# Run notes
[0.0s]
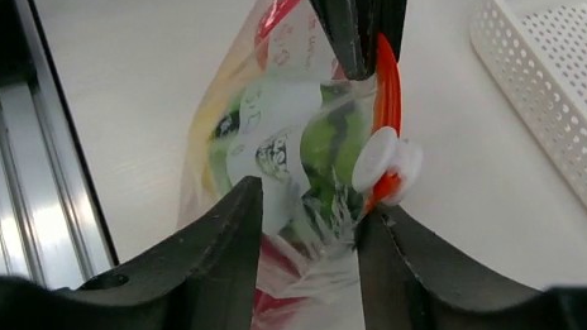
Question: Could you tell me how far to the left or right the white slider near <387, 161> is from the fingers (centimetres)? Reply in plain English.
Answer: My estimate is 1.9 cm to the right.

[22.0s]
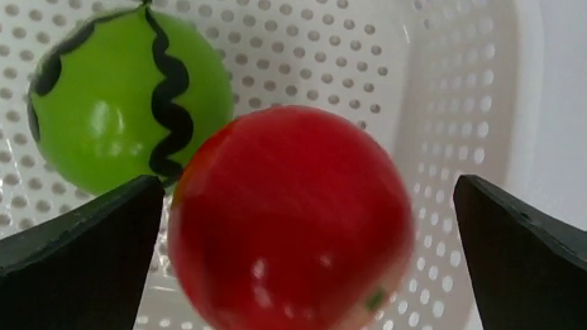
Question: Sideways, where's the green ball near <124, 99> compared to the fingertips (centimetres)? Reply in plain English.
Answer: My estimate is 6.8 cm to the left.

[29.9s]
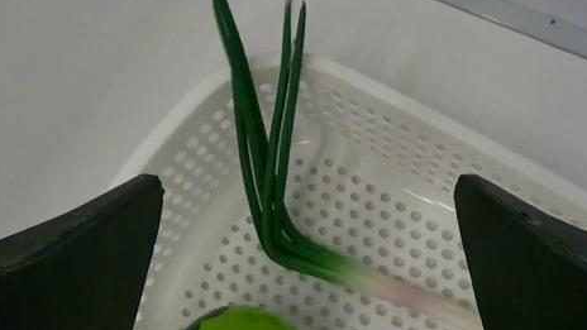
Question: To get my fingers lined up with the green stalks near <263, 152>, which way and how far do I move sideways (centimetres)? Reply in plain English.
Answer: Around 3.1 cm to the left.

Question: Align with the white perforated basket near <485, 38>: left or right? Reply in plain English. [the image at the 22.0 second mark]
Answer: I'd say right.

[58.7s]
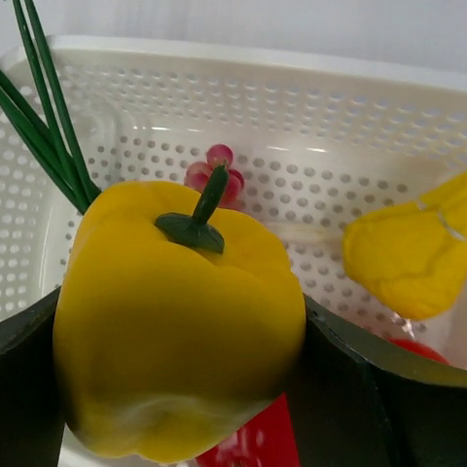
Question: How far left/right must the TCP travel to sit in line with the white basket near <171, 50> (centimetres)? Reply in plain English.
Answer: Approximately 0.5 cm to the left.

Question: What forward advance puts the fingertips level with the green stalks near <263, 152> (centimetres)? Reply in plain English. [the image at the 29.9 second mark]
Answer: 10.1 cm ahead.

